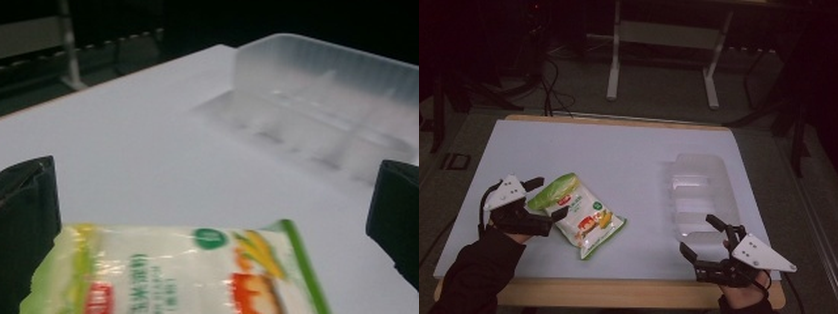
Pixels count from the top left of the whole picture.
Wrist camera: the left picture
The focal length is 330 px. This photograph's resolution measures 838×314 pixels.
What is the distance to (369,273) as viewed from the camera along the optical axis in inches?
10.98

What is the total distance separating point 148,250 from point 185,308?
52 millimetres

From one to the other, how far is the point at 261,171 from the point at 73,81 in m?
1.739

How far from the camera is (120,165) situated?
1.180 ft

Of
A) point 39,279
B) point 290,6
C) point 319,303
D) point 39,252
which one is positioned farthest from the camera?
point 290,6

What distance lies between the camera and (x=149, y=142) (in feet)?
1.314

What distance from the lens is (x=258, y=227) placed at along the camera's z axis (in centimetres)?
30.7

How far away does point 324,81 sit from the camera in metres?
0.451

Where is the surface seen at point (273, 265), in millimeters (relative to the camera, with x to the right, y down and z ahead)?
(45, 78, 240)

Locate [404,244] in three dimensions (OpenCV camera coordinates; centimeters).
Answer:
(4.6, 2.1, 8.2)

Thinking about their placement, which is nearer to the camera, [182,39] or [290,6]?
[290,6]

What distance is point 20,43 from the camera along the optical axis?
1.583 meters

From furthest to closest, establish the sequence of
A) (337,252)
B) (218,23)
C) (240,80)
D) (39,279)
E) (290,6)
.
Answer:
(218,23) → (290,6) → (240,80) → (337,252) → (39,279)

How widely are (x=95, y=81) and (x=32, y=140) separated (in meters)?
1.719

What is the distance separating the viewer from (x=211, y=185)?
1.142ft

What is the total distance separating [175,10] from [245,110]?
122.6cm

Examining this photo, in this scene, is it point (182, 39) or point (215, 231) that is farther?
point (182, 39)

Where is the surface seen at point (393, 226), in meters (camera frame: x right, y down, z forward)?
(0.045, 0.017, 0.085)

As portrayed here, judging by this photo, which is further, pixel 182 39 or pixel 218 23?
pixel 182 39

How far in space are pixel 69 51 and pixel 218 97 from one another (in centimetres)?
153.1

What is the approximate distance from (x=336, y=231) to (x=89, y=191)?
239mm

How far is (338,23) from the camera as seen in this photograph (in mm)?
953

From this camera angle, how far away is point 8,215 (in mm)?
62
